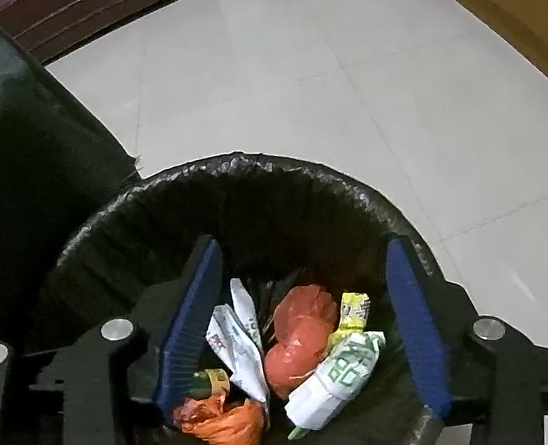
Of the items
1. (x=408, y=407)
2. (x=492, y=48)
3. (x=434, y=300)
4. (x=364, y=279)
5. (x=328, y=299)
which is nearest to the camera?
(x=434, y=300)

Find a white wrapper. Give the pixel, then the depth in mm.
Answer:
(238,344), 291 mm

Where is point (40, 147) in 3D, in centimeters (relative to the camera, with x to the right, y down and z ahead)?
(-14.9, -4.1, 24.4)

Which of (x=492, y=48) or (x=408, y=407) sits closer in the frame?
(x=408, y=407)

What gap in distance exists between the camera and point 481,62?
0.981 meters

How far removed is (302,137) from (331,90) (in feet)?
0.561

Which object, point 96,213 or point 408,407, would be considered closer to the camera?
point 408,407

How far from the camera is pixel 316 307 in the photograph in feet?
1.040

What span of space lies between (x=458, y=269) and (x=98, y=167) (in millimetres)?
614

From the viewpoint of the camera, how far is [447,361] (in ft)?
0.237

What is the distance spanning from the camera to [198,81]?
3.886 ft

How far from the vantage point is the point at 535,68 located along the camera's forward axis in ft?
3.022

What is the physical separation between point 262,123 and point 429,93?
41.7 cm

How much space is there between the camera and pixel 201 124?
1074 mm

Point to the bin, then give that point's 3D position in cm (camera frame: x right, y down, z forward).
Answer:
[235,172], at (-2.5, -3.2, 28.1)

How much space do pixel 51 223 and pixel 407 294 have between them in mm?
231

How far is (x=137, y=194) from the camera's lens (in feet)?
0.924

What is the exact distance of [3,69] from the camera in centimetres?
33.2

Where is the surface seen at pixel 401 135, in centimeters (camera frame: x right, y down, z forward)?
(27.9, -18.6, 90.9)

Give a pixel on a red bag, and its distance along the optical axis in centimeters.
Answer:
(302, 323), 30.7 centimeters
